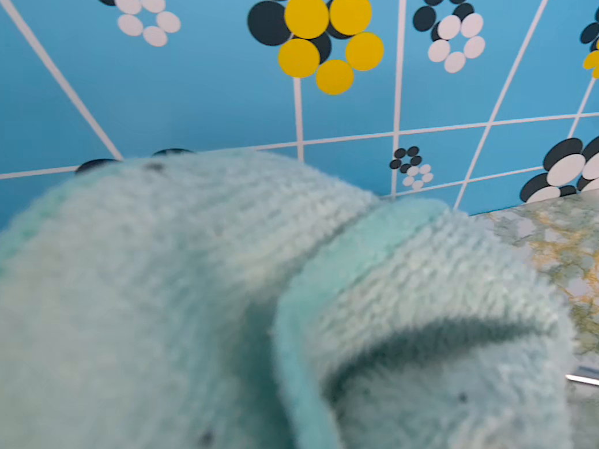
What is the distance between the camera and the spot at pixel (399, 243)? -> 2.4 inches
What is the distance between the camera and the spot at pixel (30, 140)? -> 14.5 inches
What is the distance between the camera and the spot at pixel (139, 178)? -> 2.8 inches
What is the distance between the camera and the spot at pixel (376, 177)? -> 17.1 inches
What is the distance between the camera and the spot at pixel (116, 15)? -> 11.6 inches
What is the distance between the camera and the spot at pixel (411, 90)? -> 13.8 inches
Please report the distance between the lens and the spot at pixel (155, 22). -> 11.8 inches
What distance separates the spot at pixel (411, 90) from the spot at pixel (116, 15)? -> 9.2 inches
